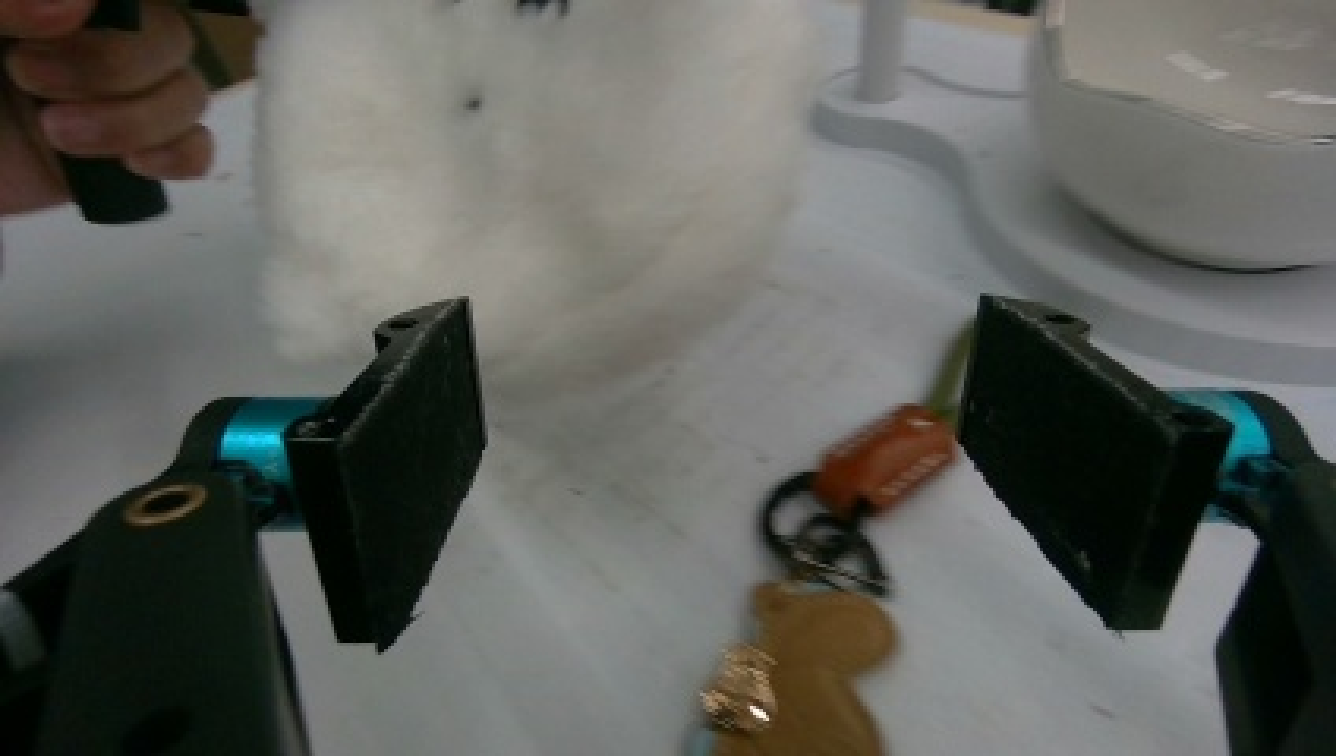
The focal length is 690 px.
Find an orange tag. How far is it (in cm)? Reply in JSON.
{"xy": [893, 455], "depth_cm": 18.2}
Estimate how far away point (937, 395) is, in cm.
20.5
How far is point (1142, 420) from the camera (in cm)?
7.5
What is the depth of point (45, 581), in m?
0.065
